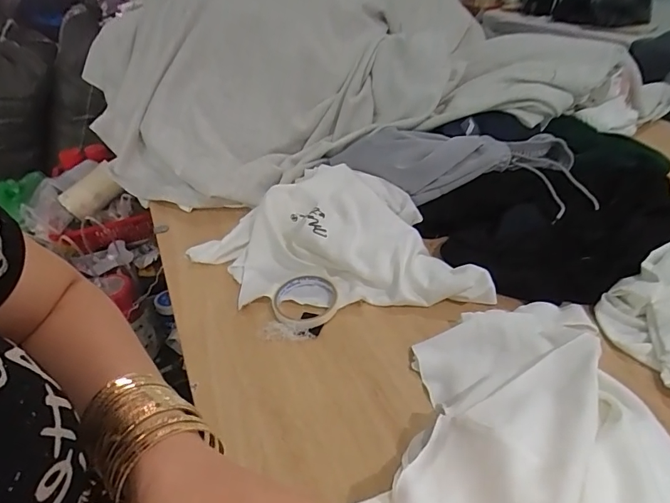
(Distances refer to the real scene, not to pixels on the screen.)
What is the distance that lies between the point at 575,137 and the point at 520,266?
313 mm

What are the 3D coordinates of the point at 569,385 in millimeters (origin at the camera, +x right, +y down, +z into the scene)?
(210, 120, 385)

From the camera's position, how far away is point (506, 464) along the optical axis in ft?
1.082

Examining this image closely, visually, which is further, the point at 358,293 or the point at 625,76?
the point at 625,76

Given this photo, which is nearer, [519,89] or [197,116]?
[519,89]

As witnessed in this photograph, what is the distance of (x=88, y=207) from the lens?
1212 mm

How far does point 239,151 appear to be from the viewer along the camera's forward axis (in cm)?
85.5

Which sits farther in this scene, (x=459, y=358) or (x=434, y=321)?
(x=434, y=321)

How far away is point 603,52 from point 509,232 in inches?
17.75

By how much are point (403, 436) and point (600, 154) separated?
596mm

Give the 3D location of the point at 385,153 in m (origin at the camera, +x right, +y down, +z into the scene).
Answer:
(0.082, -0.160, 0.703)

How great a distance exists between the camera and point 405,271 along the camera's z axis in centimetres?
58.4

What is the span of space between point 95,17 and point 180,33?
1.528 meters

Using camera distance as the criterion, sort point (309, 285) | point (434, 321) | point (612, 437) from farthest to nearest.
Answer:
point (309, 285), point (434, 321), point (612, 437)

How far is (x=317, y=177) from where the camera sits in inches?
27.66

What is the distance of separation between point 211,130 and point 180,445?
0.763 metres

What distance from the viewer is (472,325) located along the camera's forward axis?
50.5 cm

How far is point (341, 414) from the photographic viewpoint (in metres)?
0.448

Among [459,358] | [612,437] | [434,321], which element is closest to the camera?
[612,437]

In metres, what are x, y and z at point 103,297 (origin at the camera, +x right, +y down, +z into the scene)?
(-0.176, 0.035, 0.329)

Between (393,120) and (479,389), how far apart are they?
527mm

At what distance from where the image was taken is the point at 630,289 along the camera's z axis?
1.742ft

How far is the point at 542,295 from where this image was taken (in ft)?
1.842
